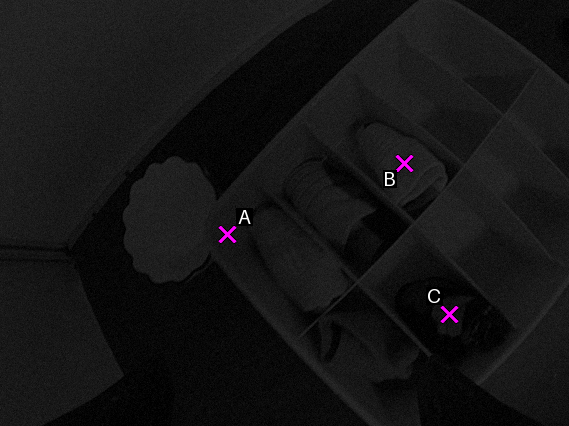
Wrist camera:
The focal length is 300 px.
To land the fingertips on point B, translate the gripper 8.3 cm to the right, 3.9 cm up and 15.2 cm forward.
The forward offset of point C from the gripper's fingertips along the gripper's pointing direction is 8.2 cm.
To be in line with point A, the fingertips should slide 5.8 cm to the left.
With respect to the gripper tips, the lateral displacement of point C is 11.1 cm to the right.
